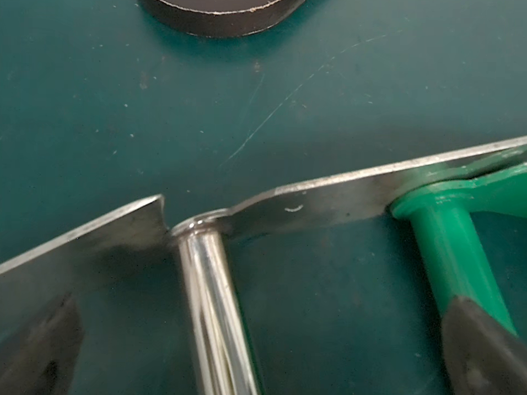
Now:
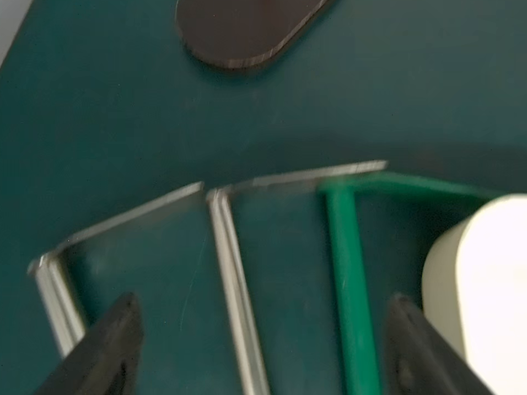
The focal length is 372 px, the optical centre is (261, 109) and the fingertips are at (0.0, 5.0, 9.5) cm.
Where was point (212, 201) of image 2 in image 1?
[187, 238]
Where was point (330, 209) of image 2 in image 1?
[426, 243]
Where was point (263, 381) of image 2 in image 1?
out of view
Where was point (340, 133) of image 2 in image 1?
[406, 120]
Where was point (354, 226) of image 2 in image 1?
[482, 266]
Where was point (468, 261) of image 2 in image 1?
out of view
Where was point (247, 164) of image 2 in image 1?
[248, 177]
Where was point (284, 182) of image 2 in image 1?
[343, 185]
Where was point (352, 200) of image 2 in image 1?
[469, 222]
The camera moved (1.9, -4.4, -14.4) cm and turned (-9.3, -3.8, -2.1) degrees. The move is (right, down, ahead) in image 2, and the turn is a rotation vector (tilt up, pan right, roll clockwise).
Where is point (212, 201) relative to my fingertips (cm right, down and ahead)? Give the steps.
Match in image 1: (187, 238)
Lens distortion: small, but non-square pixels can throw off triangulation
Depth by eye: about 28.2 cm
Right of the camera: about -3.7 cm
Down from the camera: about 6.5 cm
Offset = (right, down, depth) - fingertips = (-3.7, 6.5, 28.2) - (0.0, 5.0, 9.5) = (-3.7, 1.5, 18.7) cm
Is that point where the fingertips would close? no
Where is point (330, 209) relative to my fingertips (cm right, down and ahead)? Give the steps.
Match in image 1: (426, 243)
Lens distortion: small
Corrected for the turn = (426, 243) rotated by (9.3, 3.8, 2.1) degrees = (444, 187)
Disparity in x = 444 - 330 = 114 px
Pixels from centre = 444 - 261 = 183 px
Depth = (focal length * move right - pixels from centre * move ahead) / disparity = (372 * 1.9 - 183 * (-14.4)) / 114 = (706.8 - (-2635.2)) / 114 = 3342 / 114 = 29.3 cm
Right of the camera: about 5.5 cm
Down from the camera: about 7.4 cm
Offset = (right, down, depth) - fingertips = (5.5, 7.4, 29.3) - (0.0, 5.0, 9.5) = (5.5, 2.4, 19.8) cm
Is that point where the fingertips would close? no
